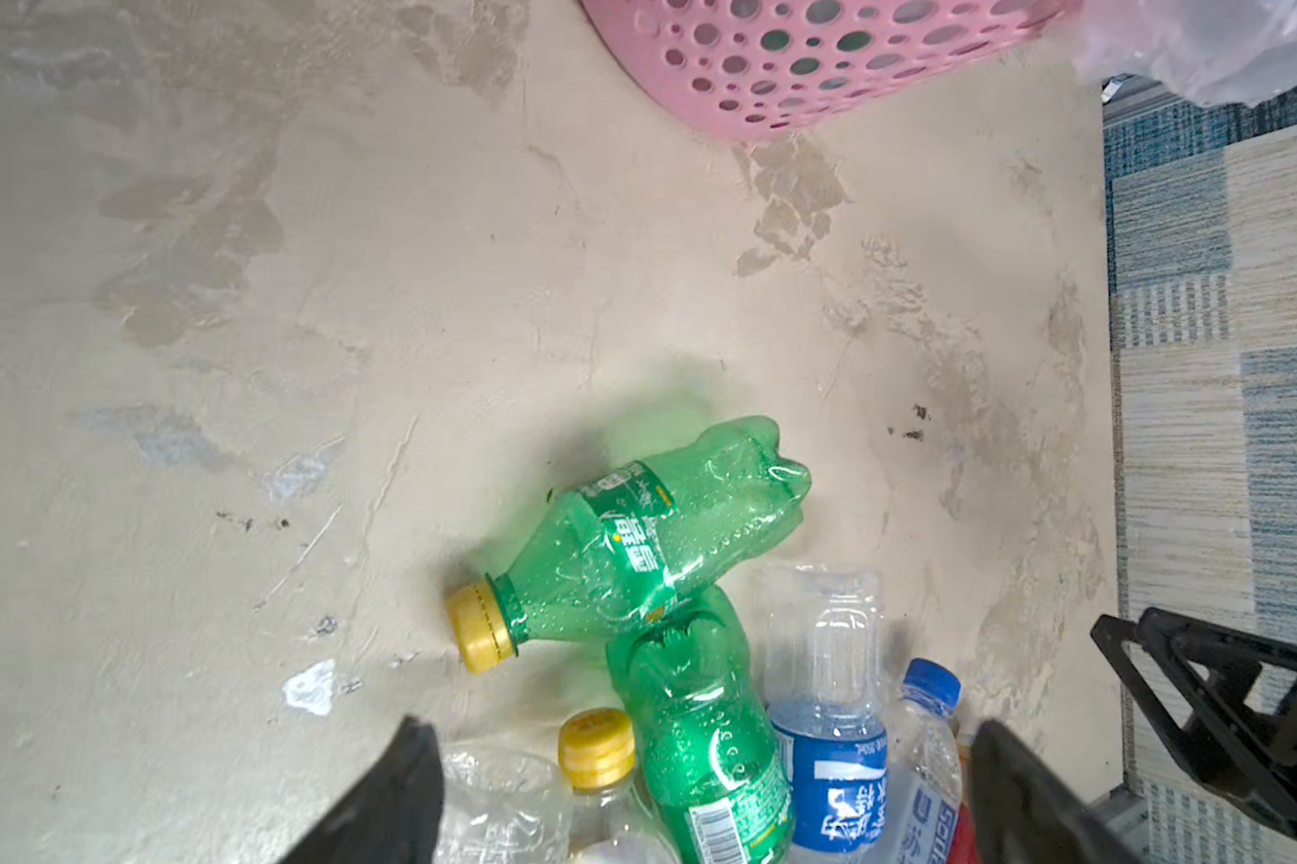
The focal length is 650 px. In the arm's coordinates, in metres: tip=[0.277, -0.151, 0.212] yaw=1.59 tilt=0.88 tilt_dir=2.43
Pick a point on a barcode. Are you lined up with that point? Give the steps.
Barcode: pixel (712, 820)
Spot straight below the gripper: (368, 591)
Error right in the picture ~ 0.123 m
Error up in the picture ~ -0.092 m
Picture right, in the arm's axes = (cos(yaw), sin(yaw)) = (cos(1.59), sin(1.59)) = (-0.019, 1.000)
Picture up, in the arm's axes = (-sin(yaw), cos(yaw)) = (-1.000, -0.019)
Move = error right * picture right + error up * picture up = 0.123 * (-0.019, 1.000) + (-0.092) * (-1.000, -0.019) = (0.090, 0.125) m
Goal = tip + move = (0.277, -0.151) + (0.090, 0.125) = (0.367, -0.026) m
Distance to move = sqrt(0.090**2 + 0.125**2) = 0.154 m
Lined up (within 0.02 m)? 0.154 >= 0.02, so no
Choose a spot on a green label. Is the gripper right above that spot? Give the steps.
Green label: pixel (628, 496)
Spot straight below the gripper: (368, 591)
Error right in the picture ~ 0.084 m
Error up in the picture ~ 0.032 m
Picture right, in the arm's axes = (cos(yaw), sin(yaw)) = (cos(1.59), sin(1.59)) = (-0.019, 1.000)
Picture up, in the arm's axes = (-sin(yaw), cos(yaw)) = (-1.000, -0.019)
Move = error right * picture right + error up * picture up = 0.084 * (-0.019, 1.000) + 0.032 * (-1.000, -0.019) = (-0.034, 0.083) m
Goal = tip + move = (0.277, -0.151) + (-0.034, 0.083) = (0.243, -0.068) m
Distance to move = sqrt((-0.034)**2 + 0.083**2) = 0.090 m
Lined up (within 0.02 m)? 0.090 >= 0.02, so no
